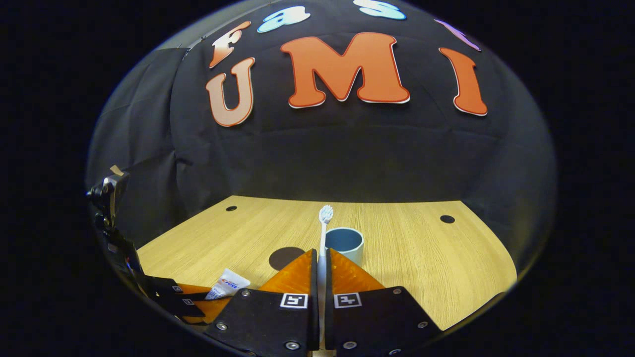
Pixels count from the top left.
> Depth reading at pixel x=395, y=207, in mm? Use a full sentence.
In this image, the depth of pixel x=395, y=207 is roughly 484 mm.
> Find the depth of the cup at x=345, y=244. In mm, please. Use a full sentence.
The camera sees the cup at x=345, y=244 at a depth of 270 mm.
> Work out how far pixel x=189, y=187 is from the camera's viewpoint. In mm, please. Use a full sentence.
The distance from the camera to pixel x=189, y=187 is 526 mm.
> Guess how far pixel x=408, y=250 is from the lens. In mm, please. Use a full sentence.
The depth of pixel x=408, y=250 is 282 mm.
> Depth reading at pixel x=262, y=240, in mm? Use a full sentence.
In this image, the depth of pixel x=262, y=240 is roughly 367 mm.
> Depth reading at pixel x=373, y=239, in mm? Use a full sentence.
Pixel x=373, y=239 sits 345 mm from the camera.
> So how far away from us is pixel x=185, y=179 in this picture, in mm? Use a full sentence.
From the viewpoint of this photo, pixel x=185, y=179 is 506 mm away.
